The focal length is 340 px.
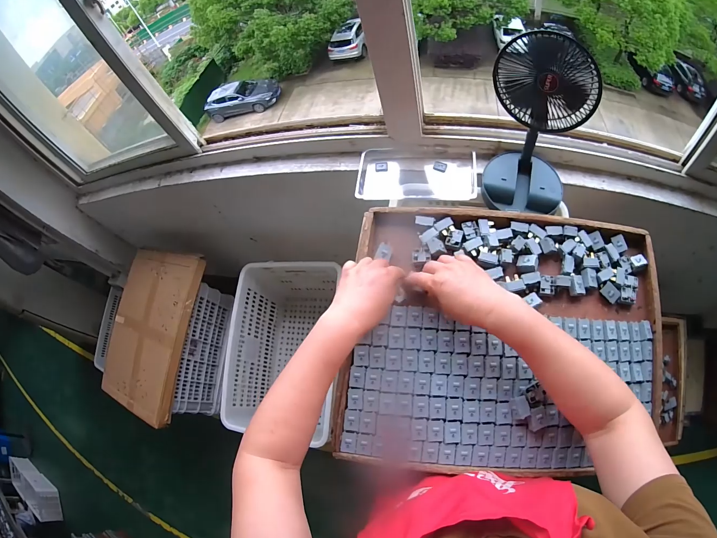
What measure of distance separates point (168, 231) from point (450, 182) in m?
1.218

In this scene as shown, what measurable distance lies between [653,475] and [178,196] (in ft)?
4.867

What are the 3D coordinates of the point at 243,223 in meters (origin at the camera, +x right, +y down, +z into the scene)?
(-0.431, -0.171, 1.194)

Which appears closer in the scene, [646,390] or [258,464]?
[258,464]

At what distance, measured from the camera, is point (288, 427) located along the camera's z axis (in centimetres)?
33.0

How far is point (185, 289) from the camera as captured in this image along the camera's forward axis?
1.089 meters

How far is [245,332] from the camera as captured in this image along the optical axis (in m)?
1.084

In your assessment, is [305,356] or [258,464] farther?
[305,356]

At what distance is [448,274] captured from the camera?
1.338ft

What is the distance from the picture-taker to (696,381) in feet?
3.161

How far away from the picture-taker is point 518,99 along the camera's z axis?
0.411 metres

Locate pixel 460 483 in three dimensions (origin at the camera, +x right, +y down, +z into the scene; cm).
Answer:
(9.9, 21.9, 27.9)

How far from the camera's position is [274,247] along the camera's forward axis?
4.055 ft

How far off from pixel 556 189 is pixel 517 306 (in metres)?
0.352

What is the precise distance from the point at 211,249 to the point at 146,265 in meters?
0.294

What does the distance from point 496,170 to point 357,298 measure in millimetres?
400

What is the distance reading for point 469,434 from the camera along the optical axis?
0.387 m

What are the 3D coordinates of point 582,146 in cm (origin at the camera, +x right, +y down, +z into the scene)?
(45.4, -26.4, 54.7)

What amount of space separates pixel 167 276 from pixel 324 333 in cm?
101.7

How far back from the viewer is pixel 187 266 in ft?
3.680
